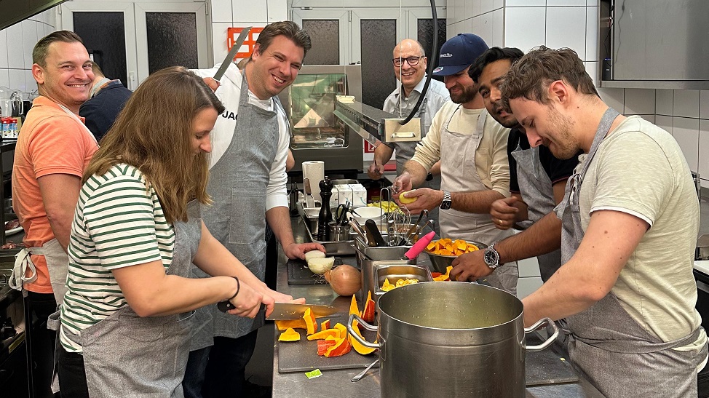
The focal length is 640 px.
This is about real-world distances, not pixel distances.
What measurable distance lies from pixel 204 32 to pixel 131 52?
26.7 inches

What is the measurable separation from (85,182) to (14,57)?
3.59m

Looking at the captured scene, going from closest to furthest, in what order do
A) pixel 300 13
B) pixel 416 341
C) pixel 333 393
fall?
pixel 416 341 → pixel 333 393 → pixel 300 13

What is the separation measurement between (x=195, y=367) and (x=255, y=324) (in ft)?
1.01

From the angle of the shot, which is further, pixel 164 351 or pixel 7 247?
pixel 7 247

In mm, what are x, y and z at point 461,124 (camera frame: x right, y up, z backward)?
(506, 355, -3047)

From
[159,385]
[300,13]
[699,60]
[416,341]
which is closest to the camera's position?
[416,341]

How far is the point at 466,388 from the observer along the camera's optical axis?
43.6 inches

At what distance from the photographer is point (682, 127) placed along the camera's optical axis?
3.69 meters

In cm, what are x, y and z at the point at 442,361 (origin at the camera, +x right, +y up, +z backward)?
(15, -28, -110)

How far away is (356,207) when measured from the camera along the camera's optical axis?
3564mm

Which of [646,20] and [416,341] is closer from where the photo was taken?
[416,341]

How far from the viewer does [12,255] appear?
303 centimetres

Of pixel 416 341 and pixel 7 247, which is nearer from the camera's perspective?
pixel 416 341

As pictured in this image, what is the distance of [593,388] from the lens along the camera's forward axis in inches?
57.6

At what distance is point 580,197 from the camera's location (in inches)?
61.5

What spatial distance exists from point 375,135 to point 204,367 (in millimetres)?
1166

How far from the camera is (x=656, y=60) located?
346cm

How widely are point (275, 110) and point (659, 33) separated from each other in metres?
2.11

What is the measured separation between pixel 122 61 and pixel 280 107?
357 centimetres

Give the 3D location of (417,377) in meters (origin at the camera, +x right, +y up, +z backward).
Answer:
(0.11, -0.31, -1.12)

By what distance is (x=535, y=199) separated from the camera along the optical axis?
2324 mm

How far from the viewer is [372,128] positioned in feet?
6.98
